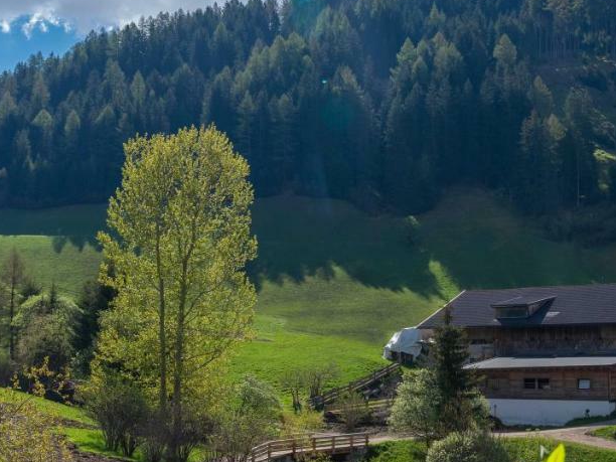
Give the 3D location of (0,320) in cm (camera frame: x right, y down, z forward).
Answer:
(-1848, 540, 5526)

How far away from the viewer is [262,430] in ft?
95.5

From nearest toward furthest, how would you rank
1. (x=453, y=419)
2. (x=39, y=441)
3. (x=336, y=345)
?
(x=39, y=441) → (x=453, y=419) → (x=336, y=345)

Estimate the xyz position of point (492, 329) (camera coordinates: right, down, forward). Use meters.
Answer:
(13.10, 7.00, 61.96)

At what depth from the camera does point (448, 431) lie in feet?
124

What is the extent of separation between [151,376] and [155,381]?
34cm

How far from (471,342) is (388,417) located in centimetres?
1370

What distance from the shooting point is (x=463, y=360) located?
38.9 metres

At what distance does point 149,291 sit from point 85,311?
17.4 metres

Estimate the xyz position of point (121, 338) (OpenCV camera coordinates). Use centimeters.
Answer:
(-631, 366, 3079)

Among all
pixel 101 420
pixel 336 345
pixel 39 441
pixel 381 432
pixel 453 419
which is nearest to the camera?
pixel 39 441

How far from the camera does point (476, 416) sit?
38174mm

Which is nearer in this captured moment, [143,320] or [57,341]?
[143,320]

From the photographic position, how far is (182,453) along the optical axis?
29.4 metres

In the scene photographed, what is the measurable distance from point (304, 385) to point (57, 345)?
15.7 meters

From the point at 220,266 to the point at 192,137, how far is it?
472 cm

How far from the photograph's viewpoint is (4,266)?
59.2 meters

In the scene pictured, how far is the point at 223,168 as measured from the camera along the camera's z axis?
31.4 m

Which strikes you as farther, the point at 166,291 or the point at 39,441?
the point at 166,291

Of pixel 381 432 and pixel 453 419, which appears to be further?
pixel 381 432

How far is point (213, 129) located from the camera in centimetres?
3168

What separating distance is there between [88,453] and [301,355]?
37.2 meters

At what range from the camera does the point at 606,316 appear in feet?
185
